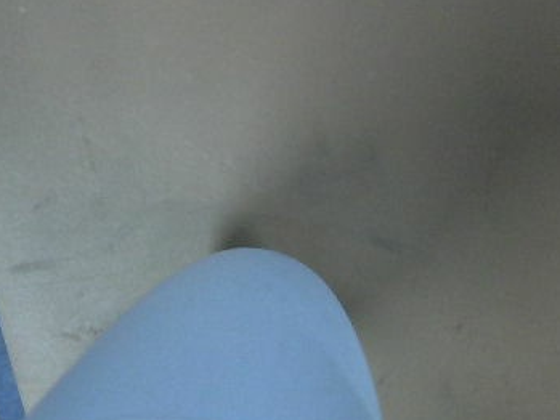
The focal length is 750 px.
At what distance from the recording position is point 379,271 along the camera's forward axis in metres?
0.231

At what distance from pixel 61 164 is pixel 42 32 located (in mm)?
38

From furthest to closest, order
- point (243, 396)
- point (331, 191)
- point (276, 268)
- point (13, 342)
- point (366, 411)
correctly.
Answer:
1. point (13, 342)
2. point (331, 191)
3. point (276, 268)
4. point (366, 411)
5. point (243, 396)

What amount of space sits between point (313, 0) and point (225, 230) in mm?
72

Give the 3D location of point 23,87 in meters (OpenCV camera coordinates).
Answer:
(-0.074, -0.035, 0.222)

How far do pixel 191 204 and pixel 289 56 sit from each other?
0.053m

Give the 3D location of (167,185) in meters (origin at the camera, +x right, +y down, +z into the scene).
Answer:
(-0.034, -0.007, 0.227)

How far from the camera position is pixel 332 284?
233 mm

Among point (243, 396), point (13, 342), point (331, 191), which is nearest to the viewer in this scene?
point (243, 396)

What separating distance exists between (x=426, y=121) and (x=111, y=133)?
0.092 m

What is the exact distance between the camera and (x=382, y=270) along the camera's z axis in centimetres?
23.0

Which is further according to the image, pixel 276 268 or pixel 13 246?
pixel 13 246

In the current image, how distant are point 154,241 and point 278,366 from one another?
0.337 ft

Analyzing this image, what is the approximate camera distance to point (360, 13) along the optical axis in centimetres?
21.0

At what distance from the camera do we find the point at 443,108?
216 millimetres

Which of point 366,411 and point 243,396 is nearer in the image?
point 243,396

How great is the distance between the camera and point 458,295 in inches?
9.10

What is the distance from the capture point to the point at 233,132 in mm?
222

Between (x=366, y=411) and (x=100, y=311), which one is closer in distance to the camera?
(x=366, y=411)

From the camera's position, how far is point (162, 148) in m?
0.224

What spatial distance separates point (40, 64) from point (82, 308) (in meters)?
0.076

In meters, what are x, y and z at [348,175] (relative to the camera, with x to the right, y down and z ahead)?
(0.021, -0.010, 0.223)

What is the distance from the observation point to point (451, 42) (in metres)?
0.210
